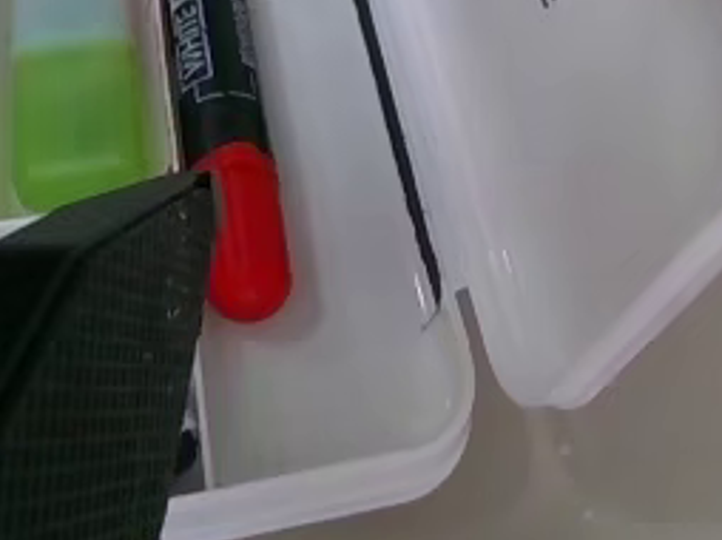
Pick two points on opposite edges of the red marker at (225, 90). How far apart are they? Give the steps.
Actual size ≈ 1.9 cm
Edge pixels: (175, 99), (259, 84)
Size in the image = sqrt((259 - 175)^2 + (99 - 84)^2) = 85 px
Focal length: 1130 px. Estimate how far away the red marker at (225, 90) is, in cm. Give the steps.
Depth = focal length * actual size / size in the image = 1130 * 1.9 / 85 = 25.3 cm
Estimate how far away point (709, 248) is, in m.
0.158
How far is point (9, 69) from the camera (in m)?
0.253
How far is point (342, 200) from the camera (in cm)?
25.8
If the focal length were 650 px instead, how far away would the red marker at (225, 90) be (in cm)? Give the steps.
Depth = focal length * actual size / size in the image = 650 * 1.9 / 85 = 14.5 cm
